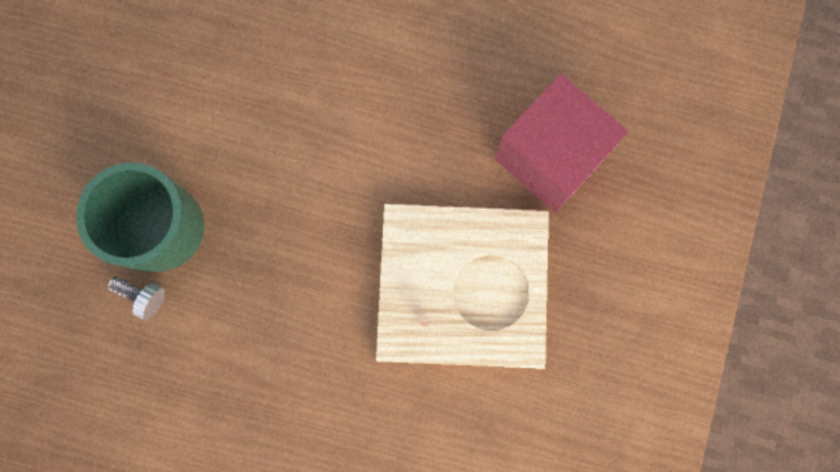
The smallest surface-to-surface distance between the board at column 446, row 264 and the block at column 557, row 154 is 0.5cm.
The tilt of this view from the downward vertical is 9 deg.
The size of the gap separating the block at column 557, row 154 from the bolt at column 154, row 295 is 24.0cm.
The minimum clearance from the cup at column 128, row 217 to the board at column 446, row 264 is 12.3cm.
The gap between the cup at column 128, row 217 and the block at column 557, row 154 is 20.4cm.
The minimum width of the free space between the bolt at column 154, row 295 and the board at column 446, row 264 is 14.4cm.
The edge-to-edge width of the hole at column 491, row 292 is 5.1cm.
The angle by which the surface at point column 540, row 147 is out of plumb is 90 deg.
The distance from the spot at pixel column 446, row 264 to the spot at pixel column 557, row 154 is 10.2cm.
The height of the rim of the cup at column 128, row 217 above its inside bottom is 4.6cm.
